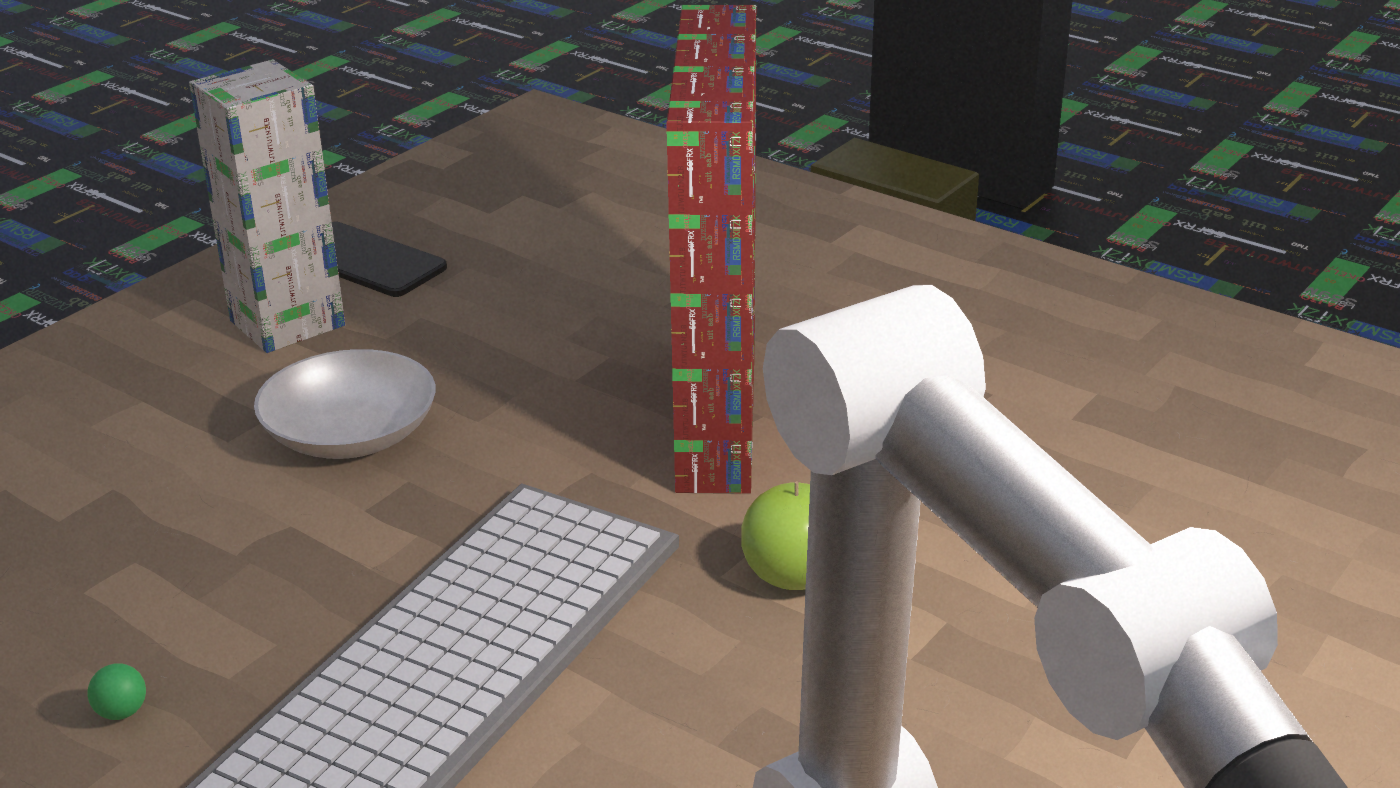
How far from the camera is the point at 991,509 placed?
71.1 centimetres

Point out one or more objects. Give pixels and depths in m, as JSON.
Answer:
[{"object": "bowl", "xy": [345, 402], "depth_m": 1.417}, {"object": "phone", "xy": [382, 261], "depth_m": 1.605}]

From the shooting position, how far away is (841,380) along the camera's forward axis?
2.340 ft

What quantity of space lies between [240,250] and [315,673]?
0.449 meters

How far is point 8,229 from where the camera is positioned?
3443mm

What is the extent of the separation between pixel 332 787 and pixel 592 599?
0.220m

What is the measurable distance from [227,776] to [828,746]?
0.401 meters

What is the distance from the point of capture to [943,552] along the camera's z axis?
125.4cm

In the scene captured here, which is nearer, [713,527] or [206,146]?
[713,527]

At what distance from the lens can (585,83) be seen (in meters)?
4.004

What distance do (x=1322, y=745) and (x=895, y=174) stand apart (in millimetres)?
2032

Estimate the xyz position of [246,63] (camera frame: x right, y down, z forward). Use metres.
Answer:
(-1.022, -0.745, 4.126)

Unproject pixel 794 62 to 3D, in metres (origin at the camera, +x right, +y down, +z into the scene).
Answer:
(0.211, -0.741, 4.092)

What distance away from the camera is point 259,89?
1405 mm

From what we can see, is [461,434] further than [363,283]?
No

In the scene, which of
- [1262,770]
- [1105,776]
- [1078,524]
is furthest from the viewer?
[1105,776]

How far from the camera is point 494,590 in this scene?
1.198 m

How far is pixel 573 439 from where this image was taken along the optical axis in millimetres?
1378
